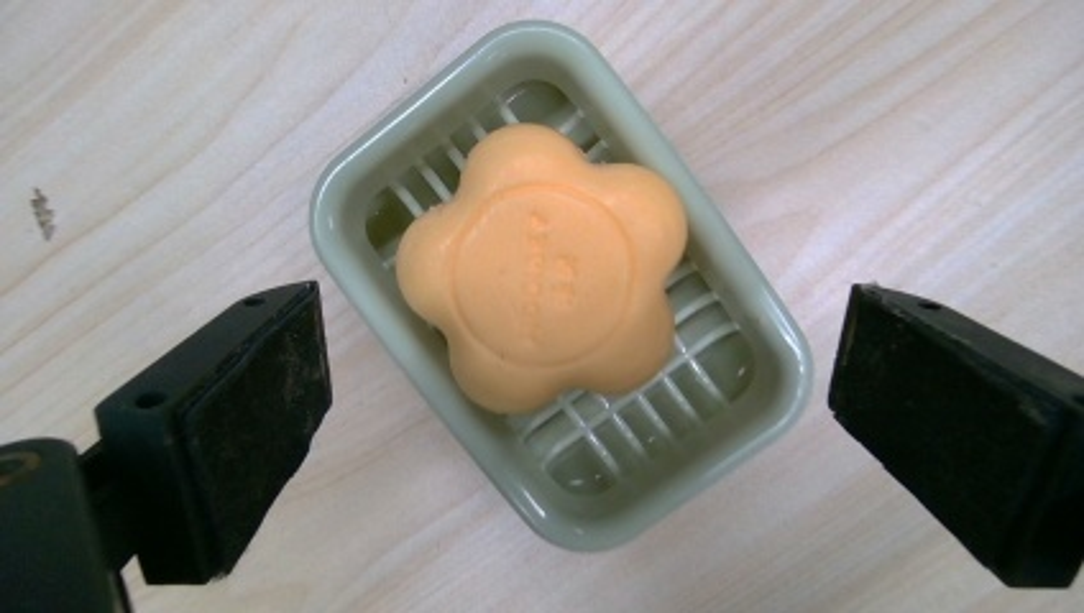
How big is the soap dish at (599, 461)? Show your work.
Real size: about 11.9 cm
Edge pixels: (414, 97), (708, 483)
Size in the image = sqrt((708 - 414)^2 + (483 - 97)^2) = 485 px
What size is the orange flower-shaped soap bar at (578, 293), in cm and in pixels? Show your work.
Real size: about 6.0 cm
Edge pixels: (414, 225), (671, 332)
Size in the image = sqrt((671 - 414)^2 + (332 - 225)^2) = 278 px
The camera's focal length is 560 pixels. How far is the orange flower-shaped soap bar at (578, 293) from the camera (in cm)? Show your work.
Depth = focal length * real size / size in the image = 560 * 6.0 / 278 = 12.1 cm
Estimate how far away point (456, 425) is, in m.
0.138
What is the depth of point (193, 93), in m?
0.167
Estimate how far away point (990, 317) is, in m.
0.164
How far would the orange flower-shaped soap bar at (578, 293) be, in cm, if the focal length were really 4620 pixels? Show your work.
Depth = focal length * real size / size in the image = 4620 * 6.0 / 278 = 99.7 cm
